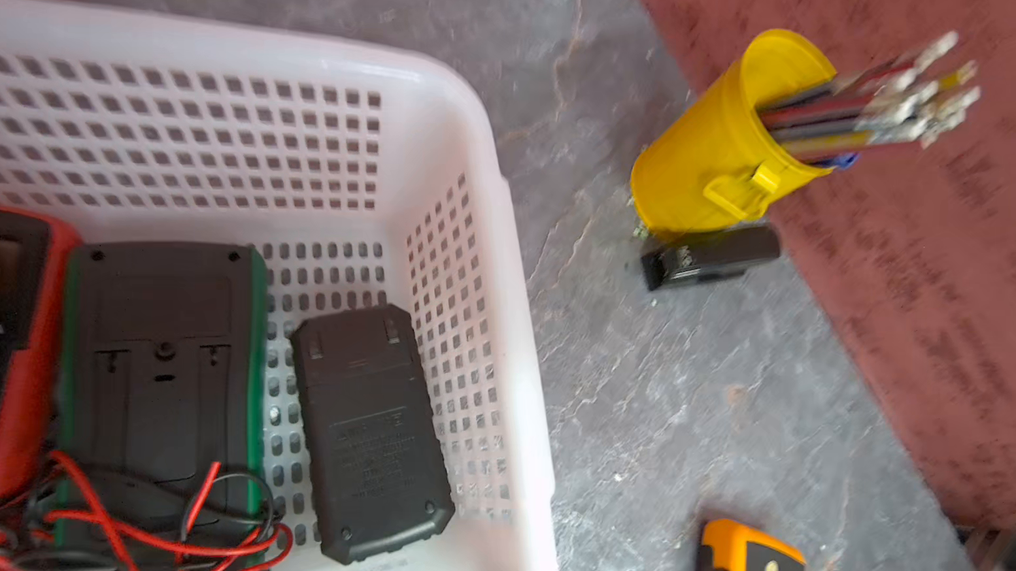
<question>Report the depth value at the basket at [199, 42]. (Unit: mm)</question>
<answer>186 mm</answer>
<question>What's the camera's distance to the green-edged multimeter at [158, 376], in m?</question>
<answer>0.212 m</answer>
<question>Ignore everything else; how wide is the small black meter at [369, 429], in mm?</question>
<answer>63 mm</answer>
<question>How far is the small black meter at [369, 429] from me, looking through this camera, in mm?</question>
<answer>222 mm</answer>
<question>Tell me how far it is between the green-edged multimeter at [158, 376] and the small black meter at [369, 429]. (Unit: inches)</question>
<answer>4.0 in</answer>
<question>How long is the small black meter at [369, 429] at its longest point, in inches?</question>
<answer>4.6 in</answer>
